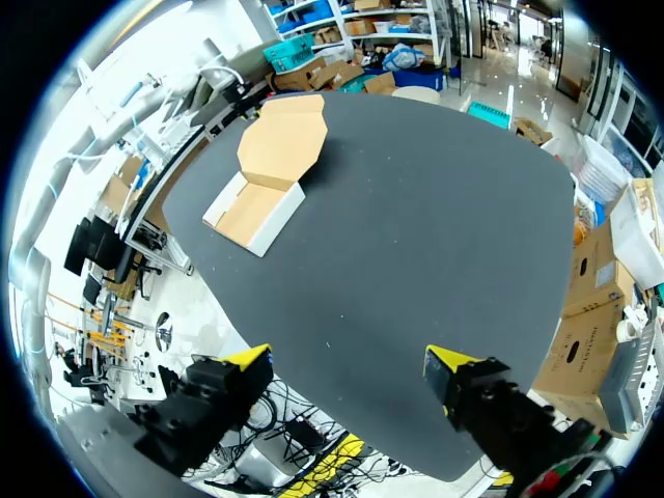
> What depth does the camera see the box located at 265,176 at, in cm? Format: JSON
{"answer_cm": 40.2}
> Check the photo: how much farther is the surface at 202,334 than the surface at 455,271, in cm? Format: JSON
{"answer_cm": 98.5}
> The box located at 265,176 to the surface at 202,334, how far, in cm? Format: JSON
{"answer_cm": 139.0}
